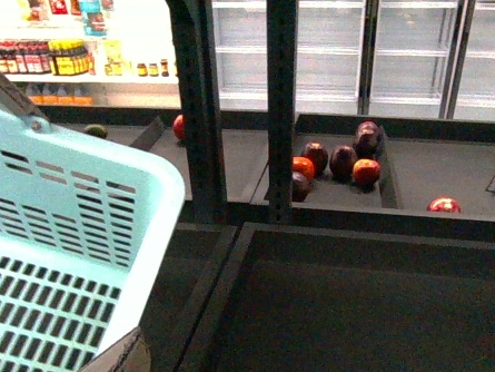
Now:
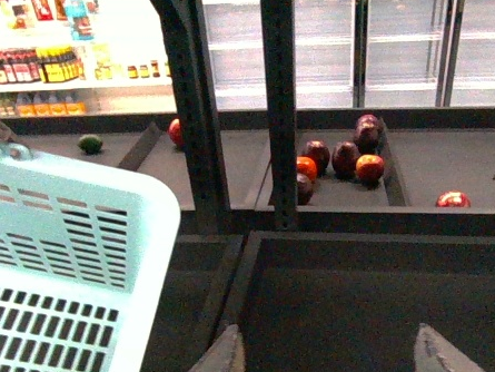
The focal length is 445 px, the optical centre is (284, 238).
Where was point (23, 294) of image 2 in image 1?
[32, 266]
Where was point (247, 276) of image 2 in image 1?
[242, 267]
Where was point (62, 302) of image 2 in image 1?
[68, 276]
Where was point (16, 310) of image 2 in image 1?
[24, 280]
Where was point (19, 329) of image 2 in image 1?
[25, 299]
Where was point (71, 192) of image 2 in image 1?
[86, 166]
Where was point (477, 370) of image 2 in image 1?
on the gripper
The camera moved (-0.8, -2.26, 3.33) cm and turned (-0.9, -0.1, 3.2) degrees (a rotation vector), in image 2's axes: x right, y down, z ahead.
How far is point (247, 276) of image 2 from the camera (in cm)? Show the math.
Match in image 1: (242, 267)
Lens distortion: small
Corrected for the turn = (242, 267) rotated by (0.9, 0.1, -3.2) degrees = (244, 262)
Disparity in y = 262 − 276 = -14 px
Pixels from centre = 262 − 238 = 24 px
Depth = (focal length × move down − pixels from centre × move ahead) / disparity = (445 × (-2.26) − 24 × 3.33) / (-14) = (-1005.7 − 79.92) / (-14) = -1085.62 / (-14) = 77.5 cm
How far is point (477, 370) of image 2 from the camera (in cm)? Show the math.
Match in image 1: it moves with the camera, so can't triangulate
Depth ≈ 8.1 cm
